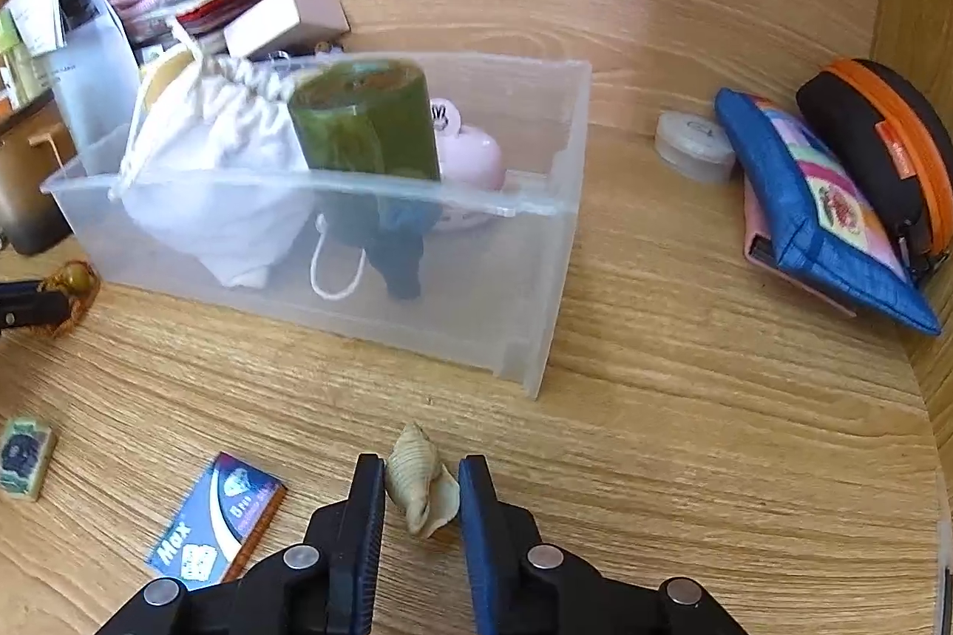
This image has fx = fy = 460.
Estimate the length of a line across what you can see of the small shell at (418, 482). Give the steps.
Real size ≈ 2.7 cm
Endpoints: (395, 442), (444, 525)
Size in pixels = sqrt((444 - 395)^2 + (525 - 442)^2) = 96 px
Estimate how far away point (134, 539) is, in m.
0.12
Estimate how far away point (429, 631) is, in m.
0.11
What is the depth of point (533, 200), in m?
0.10
